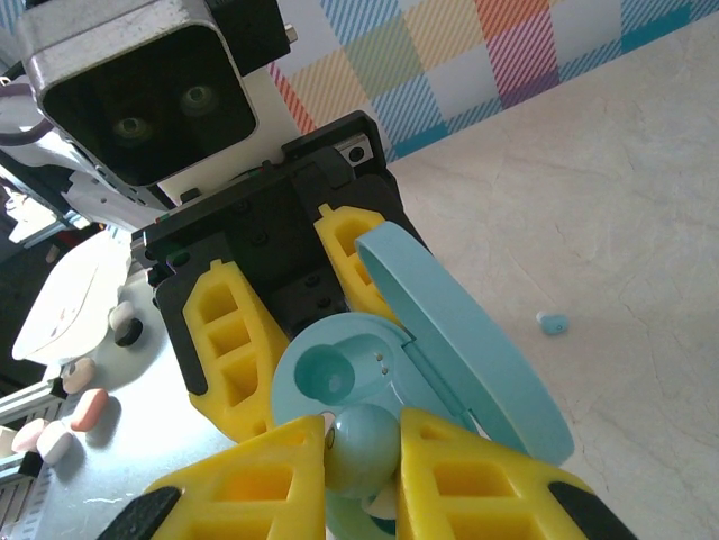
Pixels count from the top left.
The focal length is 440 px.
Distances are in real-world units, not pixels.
Please give distance of pixel (358, 83) from pixel (399, 423). -> 607 millimetres
How far from the camera would you say pixel (567, 198) is? -> 474 millimetres
Is pixel (699, 172) more remote from the camera than pixel (399, 423)? -> yes
the depth at the loose earbud at (551, 324)? -> 396 millimetres
